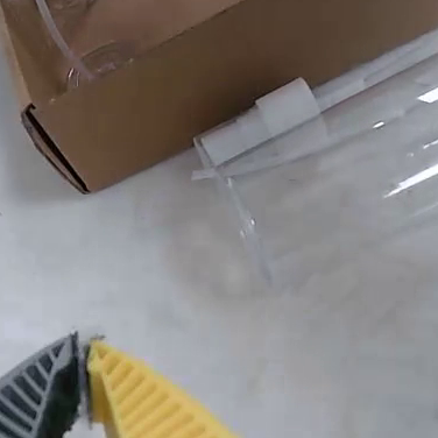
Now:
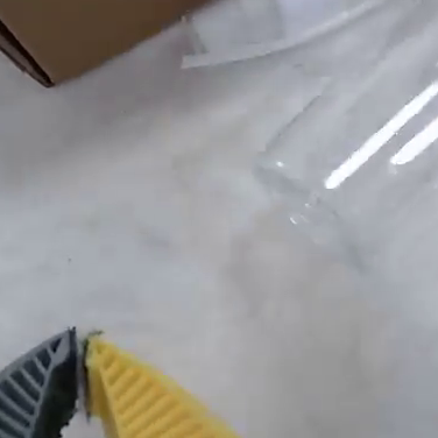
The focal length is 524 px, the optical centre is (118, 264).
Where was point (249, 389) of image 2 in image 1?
out of view
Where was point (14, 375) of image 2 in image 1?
on the gripper
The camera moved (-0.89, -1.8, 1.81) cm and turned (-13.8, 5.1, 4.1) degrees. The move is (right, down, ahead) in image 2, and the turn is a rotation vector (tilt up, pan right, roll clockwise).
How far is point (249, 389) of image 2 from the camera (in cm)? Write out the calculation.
In image 1: out of view, so can't triangulate
Depth by eye ≈ 15.0 cm
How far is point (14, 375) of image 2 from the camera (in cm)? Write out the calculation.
In image 1: it moves with the camera, so can't triangulate
Depth by eye ≈ 11.8 cm
